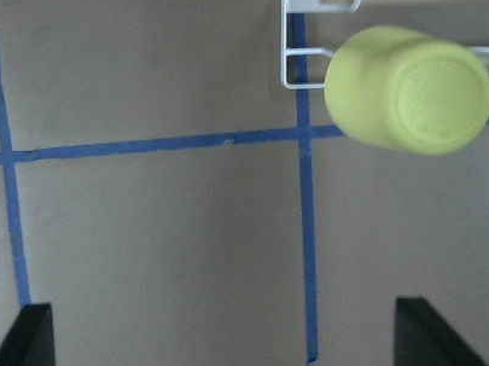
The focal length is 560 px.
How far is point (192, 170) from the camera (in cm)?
45.0
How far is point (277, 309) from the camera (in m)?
0.468
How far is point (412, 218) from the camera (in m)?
0.454
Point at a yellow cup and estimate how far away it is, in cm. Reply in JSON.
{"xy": [408, 91], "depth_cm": 28.1}
